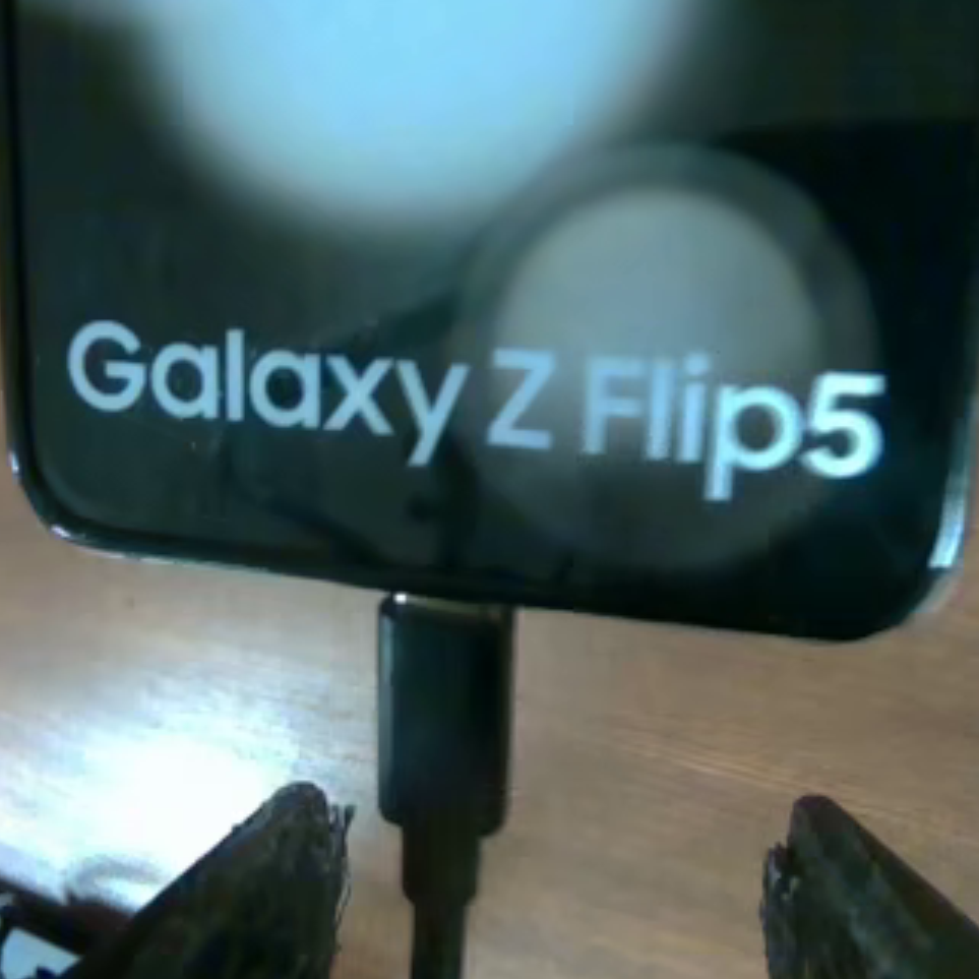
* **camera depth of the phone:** 6.6 centimeters.
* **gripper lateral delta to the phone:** Left: 0.4 centimeters.
